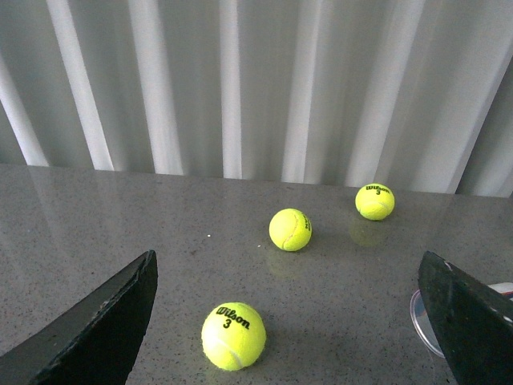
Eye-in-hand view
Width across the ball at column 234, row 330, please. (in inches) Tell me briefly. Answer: About 2.5 inches, judging by the image.
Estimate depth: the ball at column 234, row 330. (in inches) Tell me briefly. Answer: About 12.5 inches from the camera.
